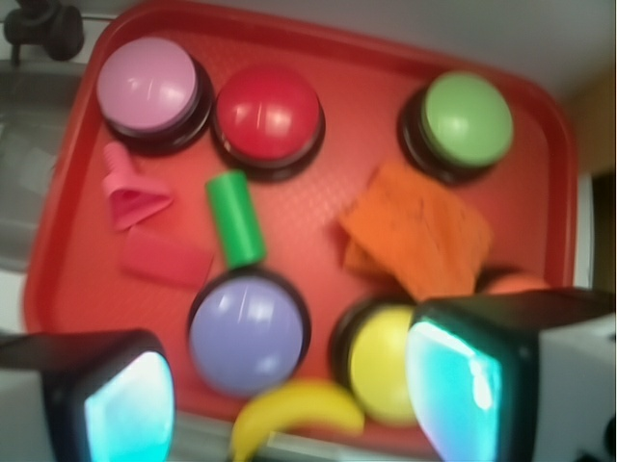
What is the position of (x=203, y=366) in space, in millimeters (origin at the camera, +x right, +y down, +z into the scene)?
(-56, 83, 198)

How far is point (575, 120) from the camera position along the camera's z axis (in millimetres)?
258

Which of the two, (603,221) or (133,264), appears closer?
(133,264)

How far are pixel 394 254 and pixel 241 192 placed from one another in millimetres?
110

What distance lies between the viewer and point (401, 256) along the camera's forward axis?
0.20 meters

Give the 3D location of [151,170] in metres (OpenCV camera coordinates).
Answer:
(-0.107, -0.049, 0.238)

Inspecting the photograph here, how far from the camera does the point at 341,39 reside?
246 mm

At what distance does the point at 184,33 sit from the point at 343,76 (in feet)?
0.45

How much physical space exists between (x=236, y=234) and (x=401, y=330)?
5.01 inches

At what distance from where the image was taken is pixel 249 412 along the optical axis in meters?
0.20

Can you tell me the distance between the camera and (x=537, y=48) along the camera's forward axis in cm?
23.3

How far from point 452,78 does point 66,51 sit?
309 mm

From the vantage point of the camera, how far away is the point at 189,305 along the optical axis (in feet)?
0.75

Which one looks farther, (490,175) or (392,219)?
(490,175)

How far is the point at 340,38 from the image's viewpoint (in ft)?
0.81

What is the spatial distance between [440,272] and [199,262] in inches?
6.54

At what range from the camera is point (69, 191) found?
0.747 ft

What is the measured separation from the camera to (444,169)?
9.53 inches

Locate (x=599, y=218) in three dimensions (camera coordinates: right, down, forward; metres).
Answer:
(0.292, -0.017, 0.275)

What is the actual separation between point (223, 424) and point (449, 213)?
0.728ft
